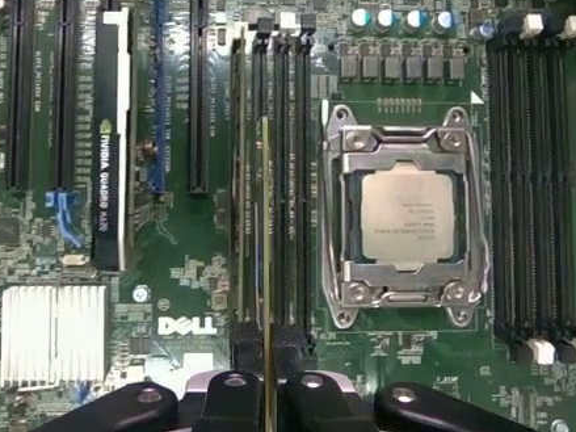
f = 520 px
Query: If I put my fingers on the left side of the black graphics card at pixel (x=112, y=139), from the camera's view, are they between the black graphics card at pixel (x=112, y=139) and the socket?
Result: no
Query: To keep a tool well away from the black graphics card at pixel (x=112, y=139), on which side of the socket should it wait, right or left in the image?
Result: right
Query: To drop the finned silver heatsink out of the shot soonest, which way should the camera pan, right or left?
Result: right
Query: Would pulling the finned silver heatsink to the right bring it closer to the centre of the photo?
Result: yes
